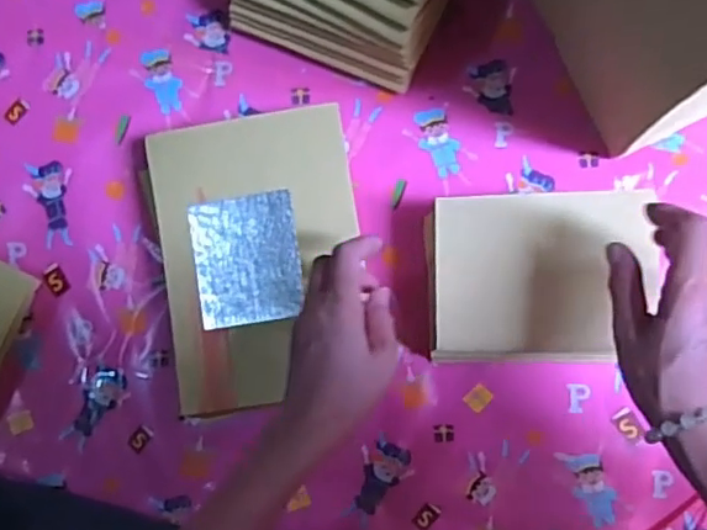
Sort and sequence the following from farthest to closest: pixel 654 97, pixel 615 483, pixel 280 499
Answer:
pixel 615 483 → pixel 654 97 → pixel 280 499

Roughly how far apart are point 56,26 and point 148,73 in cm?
9.6

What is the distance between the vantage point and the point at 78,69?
64.5cm

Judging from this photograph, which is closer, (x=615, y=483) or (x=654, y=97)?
(x=654, y=97)

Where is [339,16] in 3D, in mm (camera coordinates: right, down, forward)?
(-11, -192, 572)

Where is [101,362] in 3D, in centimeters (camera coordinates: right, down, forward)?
(-21.8, 8.6, 61.6)

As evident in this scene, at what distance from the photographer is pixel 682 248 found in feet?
1.40

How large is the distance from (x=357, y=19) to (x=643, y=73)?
0.21 meters

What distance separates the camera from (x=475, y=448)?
586 millimetres

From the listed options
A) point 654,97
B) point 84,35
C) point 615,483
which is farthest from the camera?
point 84,35

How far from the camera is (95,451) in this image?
0.60 metres

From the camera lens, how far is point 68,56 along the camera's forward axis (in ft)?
2.12

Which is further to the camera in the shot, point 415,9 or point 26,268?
point 26,268

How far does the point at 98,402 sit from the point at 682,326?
45.7 centimetres

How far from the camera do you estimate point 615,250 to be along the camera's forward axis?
462 millimetres

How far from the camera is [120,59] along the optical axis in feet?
2.12

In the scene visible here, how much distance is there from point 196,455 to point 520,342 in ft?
0.94

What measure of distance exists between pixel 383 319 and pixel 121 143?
0.31 meters

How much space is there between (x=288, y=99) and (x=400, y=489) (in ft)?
1.14

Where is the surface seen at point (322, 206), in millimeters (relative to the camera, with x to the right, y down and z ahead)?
(-25, -46, 589)

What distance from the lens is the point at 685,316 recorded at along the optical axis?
1.350 feet

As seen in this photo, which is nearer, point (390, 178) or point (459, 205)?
point (459, 205)

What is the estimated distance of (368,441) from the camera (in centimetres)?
59.3
